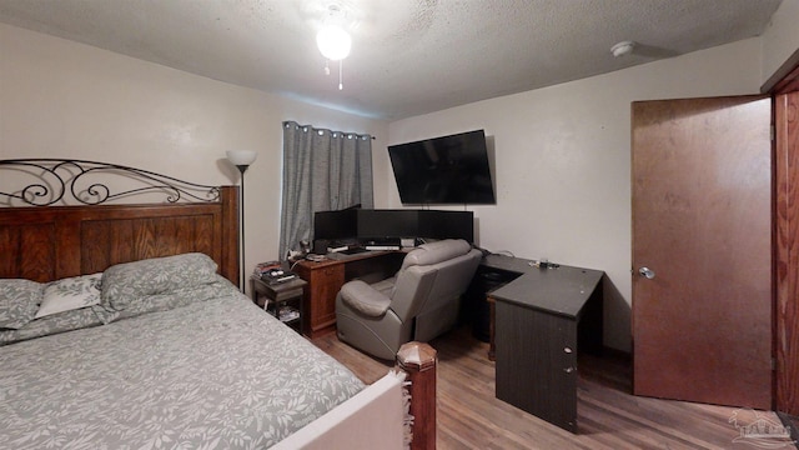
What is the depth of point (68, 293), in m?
1.78
